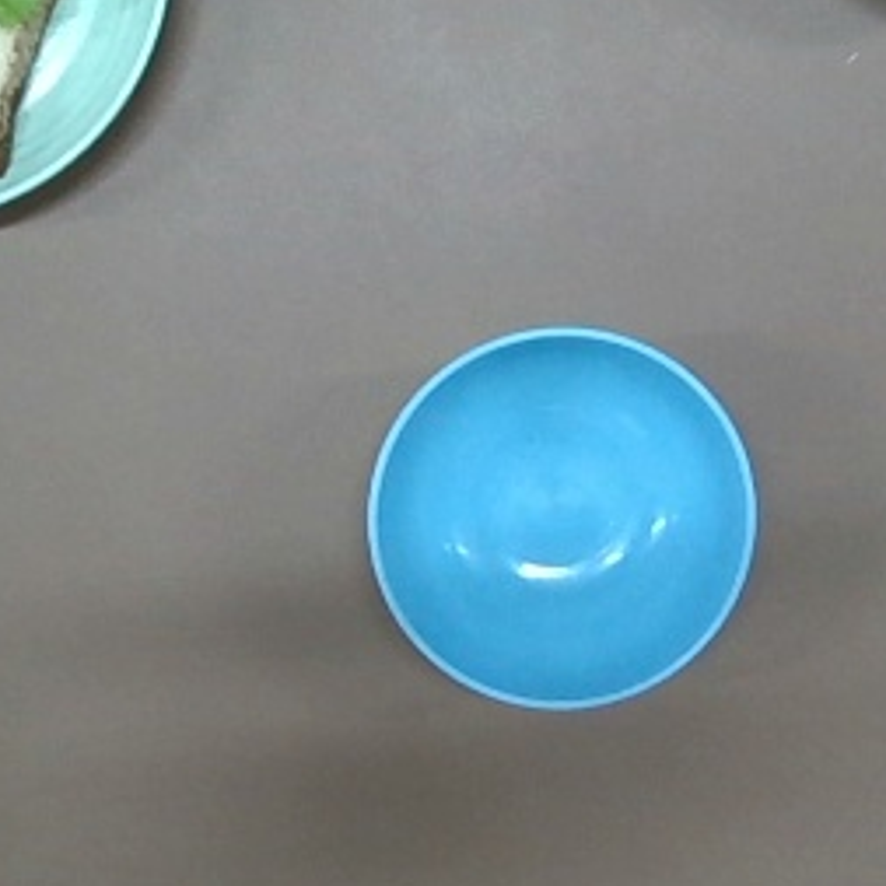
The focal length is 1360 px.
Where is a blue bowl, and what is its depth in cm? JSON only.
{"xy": [558, 499], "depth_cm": 51.2}
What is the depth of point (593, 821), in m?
0.539
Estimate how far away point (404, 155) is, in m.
0.509
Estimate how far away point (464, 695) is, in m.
0.532
